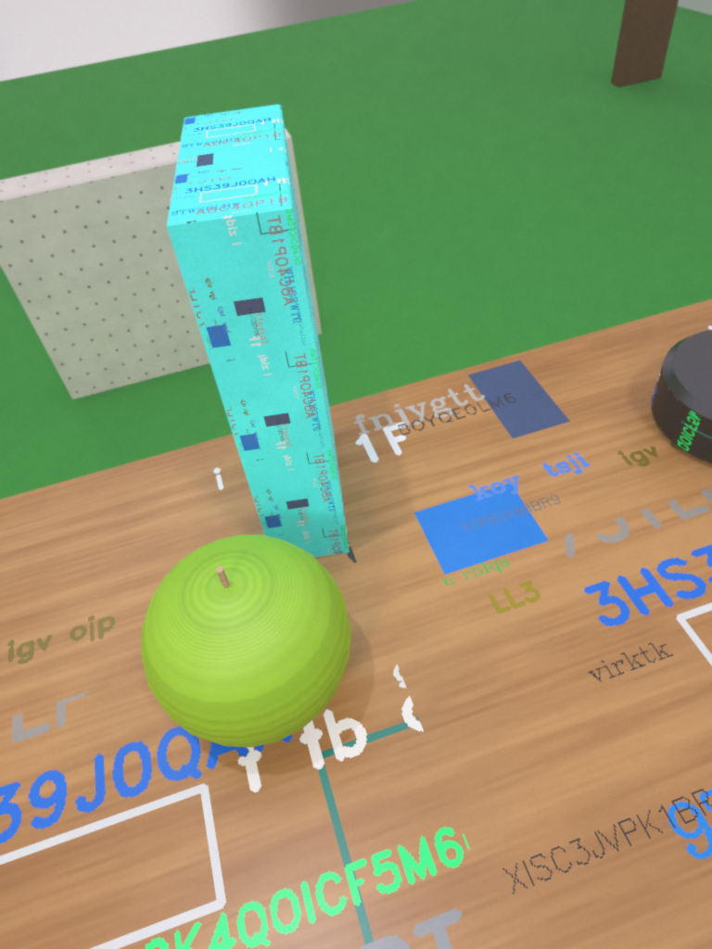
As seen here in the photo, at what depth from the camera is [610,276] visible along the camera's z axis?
1.875 metres

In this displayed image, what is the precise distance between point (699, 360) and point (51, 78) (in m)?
4.305

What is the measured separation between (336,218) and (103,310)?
0.990 m

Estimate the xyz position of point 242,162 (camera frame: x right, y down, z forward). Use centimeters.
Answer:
(-3.9, -10.6, 22.5)

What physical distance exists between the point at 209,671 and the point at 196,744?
7.0 cm

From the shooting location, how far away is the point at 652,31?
105.48 inches

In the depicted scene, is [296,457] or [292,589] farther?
[296,457]

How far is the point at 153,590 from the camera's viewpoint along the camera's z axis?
1.082 ft

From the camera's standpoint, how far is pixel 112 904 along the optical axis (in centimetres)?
23.9

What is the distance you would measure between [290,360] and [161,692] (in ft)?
0.421

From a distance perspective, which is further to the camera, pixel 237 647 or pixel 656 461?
pixel 656 461

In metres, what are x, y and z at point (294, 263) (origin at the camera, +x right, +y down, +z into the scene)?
(-0.020, -0.068, 0.215)

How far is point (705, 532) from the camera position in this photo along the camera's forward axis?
1.061ft

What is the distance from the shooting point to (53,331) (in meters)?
1.570

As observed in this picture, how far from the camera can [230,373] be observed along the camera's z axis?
244 mm

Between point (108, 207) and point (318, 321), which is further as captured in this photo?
point (318, 321)

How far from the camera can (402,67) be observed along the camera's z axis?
322.7 cm
